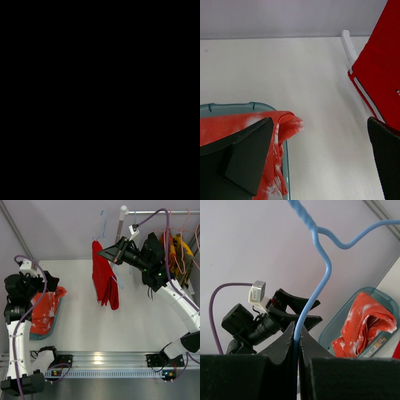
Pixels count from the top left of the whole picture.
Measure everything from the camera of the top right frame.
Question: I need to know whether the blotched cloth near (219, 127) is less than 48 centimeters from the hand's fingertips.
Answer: Yep

